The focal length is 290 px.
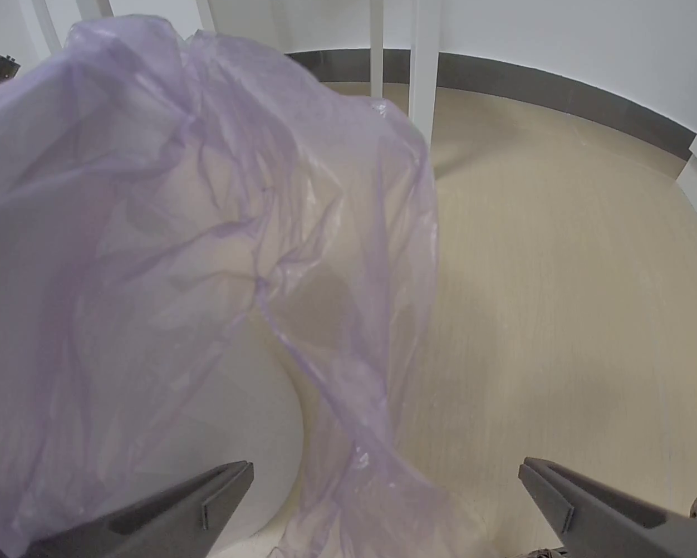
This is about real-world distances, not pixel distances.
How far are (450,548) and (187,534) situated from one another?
0.634 ft

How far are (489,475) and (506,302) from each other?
169 mm

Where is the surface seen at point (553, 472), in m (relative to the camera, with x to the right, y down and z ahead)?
(0.061, 0.057, 0.061)

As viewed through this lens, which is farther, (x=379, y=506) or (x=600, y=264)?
(x=600, y=264)

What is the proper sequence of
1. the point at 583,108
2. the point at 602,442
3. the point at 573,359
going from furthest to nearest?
1. the point at 583,108
2. the point at 573,359
3. the point at 602,442

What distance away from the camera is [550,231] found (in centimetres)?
32.4

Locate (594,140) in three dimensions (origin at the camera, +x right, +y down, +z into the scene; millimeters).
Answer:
(558, -351, 505)

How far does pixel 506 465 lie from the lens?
174mm

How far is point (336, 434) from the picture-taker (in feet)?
0.640

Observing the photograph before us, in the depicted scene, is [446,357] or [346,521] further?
[446,357]

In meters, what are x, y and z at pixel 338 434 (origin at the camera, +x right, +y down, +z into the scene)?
(-0.010, 0.114, 0.195)

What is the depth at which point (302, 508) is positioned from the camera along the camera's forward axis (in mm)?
172

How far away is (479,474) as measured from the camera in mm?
173

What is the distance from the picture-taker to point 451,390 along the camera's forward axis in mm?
220

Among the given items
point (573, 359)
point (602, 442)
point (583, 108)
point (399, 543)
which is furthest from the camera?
point (583, 108)

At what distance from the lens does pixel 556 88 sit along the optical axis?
565mm

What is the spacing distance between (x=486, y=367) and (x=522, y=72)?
771mm

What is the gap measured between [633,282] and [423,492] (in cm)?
35.8

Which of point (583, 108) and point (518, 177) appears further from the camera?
point (583, 108)

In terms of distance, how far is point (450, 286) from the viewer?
286mm

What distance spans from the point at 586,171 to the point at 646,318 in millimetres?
323

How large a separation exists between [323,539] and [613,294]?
0.391 meters

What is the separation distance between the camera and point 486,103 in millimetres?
616
